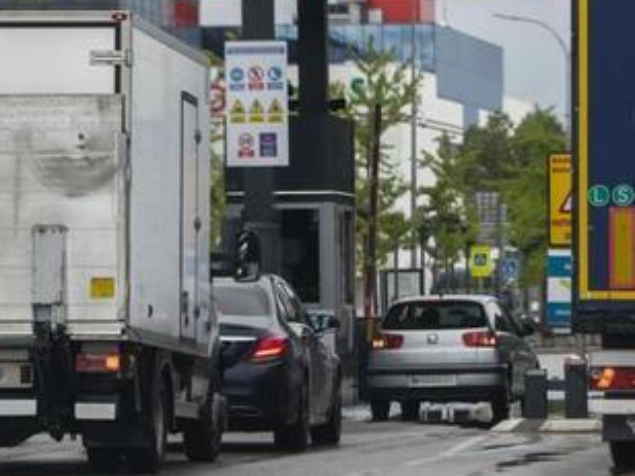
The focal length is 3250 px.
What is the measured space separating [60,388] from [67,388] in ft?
0.14

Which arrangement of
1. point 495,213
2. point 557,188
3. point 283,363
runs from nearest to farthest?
point 283,363
point 557,188
point 495,213

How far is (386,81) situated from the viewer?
74.6 meters

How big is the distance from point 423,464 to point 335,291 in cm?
1629

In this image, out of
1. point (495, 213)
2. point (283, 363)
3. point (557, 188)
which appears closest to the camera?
point (283, 363)

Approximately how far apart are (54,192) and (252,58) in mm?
17304

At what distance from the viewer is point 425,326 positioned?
37.7 m

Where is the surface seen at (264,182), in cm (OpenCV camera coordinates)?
(-64, -68, 3976)

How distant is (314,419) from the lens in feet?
95.3

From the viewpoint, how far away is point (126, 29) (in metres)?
22.1

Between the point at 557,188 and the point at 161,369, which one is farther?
the point at 557,188

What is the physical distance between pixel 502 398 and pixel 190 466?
13221mm

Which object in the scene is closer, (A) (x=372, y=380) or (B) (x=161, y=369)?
(B) (x=161, y=369)

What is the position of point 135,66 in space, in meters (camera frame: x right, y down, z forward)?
(-1.25, -1.17, 22.21)

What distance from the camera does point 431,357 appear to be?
123ft

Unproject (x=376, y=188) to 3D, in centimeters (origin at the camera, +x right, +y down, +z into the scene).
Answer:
(123, -104, 6824)

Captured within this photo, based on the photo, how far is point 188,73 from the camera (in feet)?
81.0

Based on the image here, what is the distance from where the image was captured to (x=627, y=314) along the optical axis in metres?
22.0

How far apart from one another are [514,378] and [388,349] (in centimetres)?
193

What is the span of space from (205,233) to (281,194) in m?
16.2

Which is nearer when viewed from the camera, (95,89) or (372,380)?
(95,89)

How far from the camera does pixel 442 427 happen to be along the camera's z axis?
34.9 metres

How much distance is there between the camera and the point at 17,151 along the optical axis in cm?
2173
